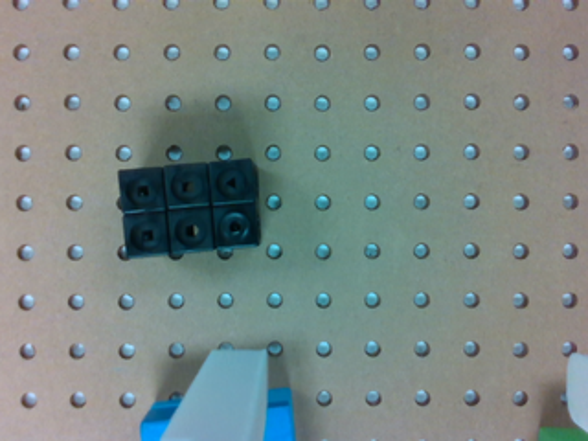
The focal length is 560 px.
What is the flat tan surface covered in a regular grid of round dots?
A pegboard-like panel
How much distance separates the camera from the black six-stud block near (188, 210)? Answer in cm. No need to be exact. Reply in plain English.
The estimated depth of the black six-stud block near (188, 210) from the camera is 25 centimetres.
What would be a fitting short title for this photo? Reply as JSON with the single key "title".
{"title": "Black Block Among the Dots"}
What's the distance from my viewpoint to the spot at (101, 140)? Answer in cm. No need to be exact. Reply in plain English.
The spot at (101, 140) has a depth from the camera of 29 centimetres.
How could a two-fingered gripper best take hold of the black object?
Squeeze two opposite sides
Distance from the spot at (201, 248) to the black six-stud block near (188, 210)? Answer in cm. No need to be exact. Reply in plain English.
Between the black six-stud block near (188, 210) and the spot at (201, 248), the distance is 2 centimetres.
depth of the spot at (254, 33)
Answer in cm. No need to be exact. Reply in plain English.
The spot at (254, 33) appears at a camera distance of 29 centimetres.
